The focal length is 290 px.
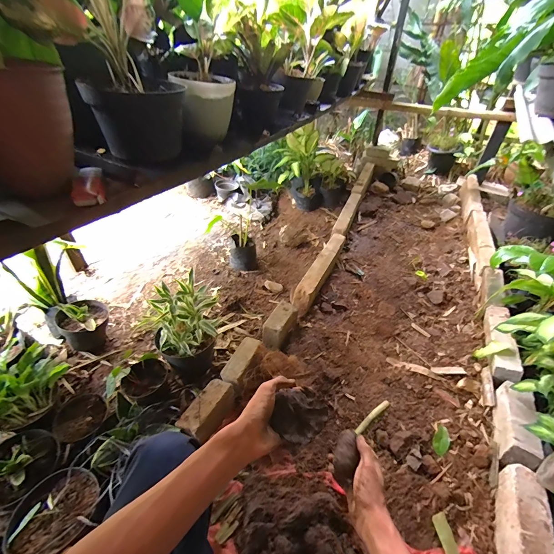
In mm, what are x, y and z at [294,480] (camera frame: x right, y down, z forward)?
(48, 569, 815)

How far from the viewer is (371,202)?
86.10 inches

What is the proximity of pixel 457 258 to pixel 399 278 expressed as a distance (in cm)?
41.7

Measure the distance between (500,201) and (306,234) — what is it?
1490mm

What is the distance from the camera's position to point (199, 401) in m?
0.866

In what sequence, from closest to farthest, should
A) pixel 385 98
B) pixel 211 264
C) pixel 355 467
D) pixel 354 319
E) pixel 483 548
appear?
pixel 355 467 → pixel 483 548 → pixel 354 319 → pixel 211 264 → pixel 385 98

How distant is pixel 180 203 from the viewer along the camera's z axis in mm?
2091

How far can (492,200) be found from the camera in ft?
7.109

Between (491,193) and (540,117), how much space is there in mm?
1071

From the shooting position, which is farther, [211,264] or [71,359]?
[211,264]

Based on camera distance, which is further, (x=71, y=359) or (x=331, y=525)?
(x=71, y=359)

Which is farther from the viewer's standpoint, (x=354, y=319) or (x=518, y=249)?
(x=354, y=319)

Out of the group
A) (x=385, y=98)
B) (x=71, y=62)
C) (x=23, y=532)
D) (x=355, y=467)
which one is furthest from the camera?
(x=385, y=98)

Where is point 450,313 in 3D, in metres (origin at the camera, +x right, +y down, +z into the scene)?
(0.813, 0.170, 1.369)

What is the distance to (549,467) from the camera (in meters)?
0.722

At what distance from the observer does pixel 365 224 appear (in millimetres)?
1979

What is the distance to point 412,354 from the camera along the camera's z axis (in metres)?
1.200

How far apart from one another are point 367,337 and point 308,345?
0.276m

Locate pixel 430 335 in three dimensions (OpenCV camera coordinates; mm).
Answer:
(677, 259, 1291)

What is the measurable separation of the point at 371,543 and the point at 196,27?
3.794 ft

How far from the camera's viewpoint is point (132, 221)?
1.804 metres

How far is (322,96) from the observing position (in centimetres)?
153.2

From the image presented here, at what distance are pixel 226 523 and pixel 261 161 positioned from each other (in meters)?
2.095
